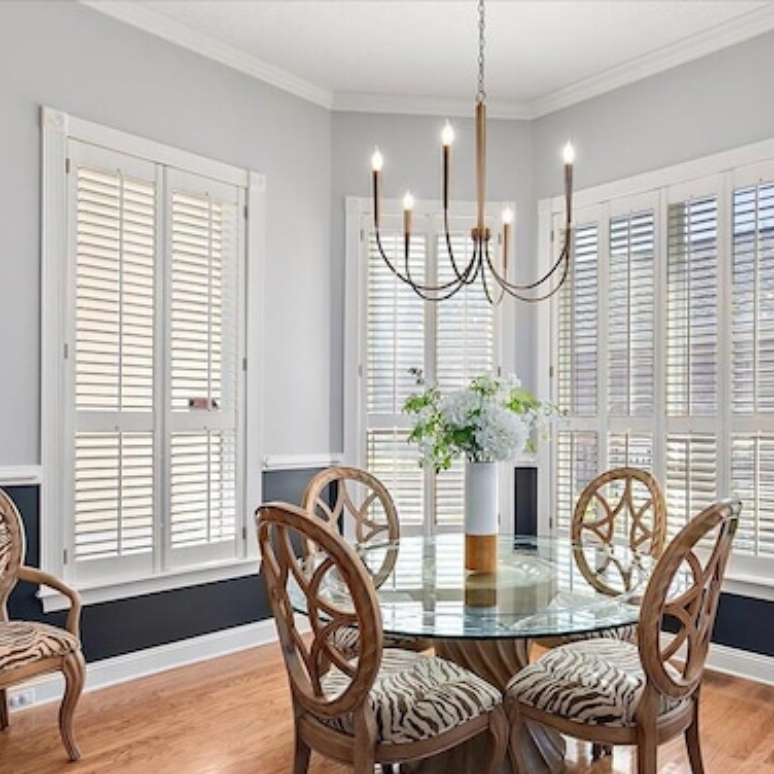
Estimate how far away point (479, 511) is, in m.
2.56
